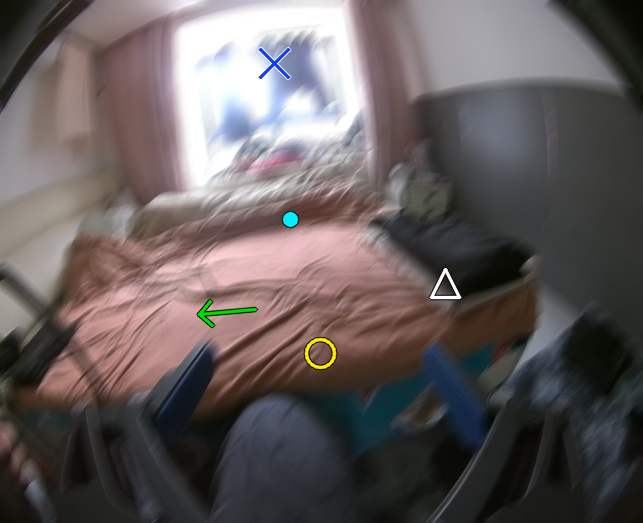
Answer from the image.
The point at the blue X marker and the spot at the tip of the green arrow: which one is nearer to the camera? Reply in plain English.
Going with the spot at the tip of the green arrow.
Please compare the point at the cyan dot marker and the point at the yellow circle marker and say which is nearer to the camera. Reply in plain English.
the point at the yellow circle marker
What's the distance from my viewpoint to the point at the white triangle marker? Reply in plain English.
The point at the white triangle marker sits about 339 mm away.
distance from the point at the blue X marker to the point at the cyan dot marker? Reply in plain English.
Estimated: 1591 mm.
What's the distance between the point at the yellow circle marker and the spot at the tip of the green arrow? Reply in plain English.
Approximately 263 mm.
